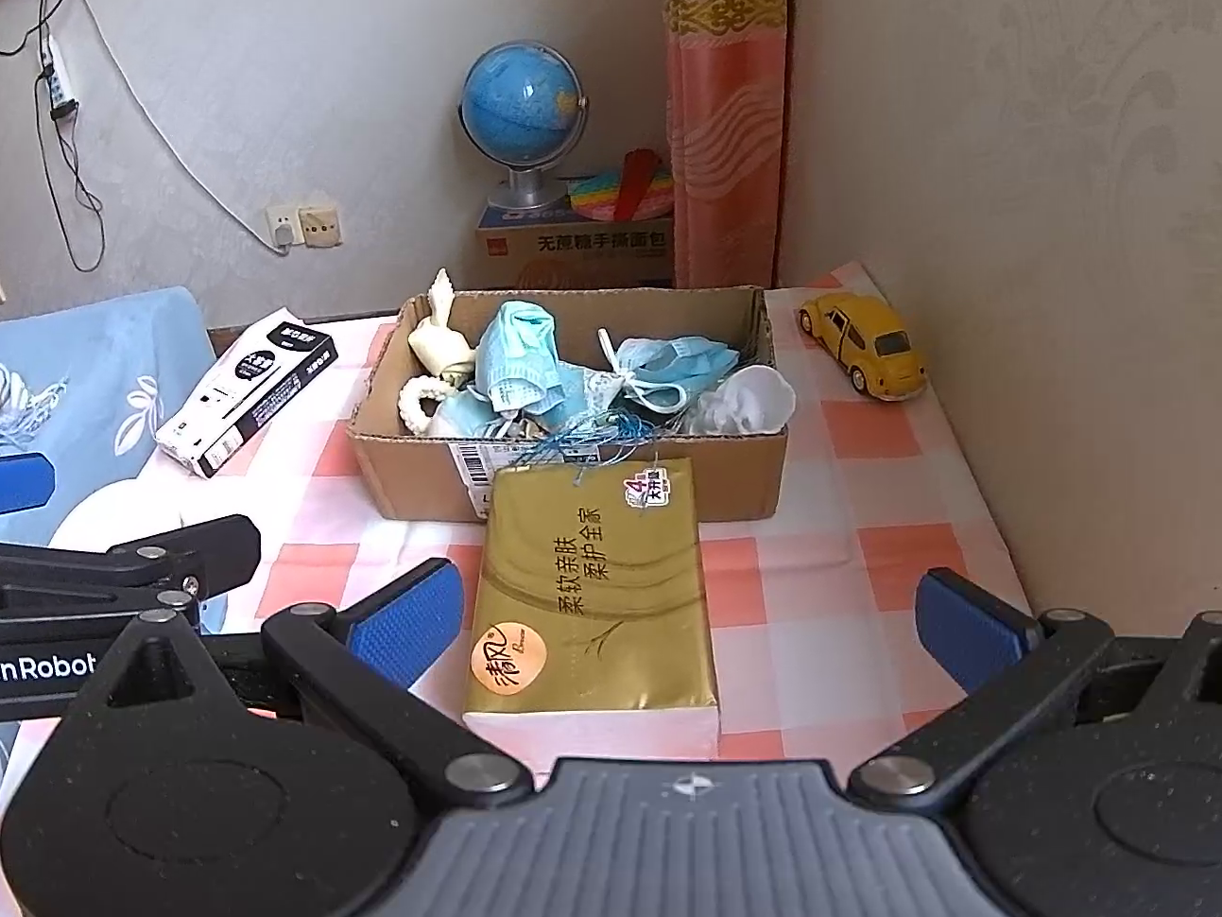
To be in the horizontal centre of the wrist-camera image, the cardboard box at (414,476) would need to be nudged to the right.
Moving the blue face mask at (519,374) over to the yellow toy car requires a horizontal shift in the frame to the right.
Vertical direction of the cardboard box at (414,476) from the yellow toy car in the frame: down
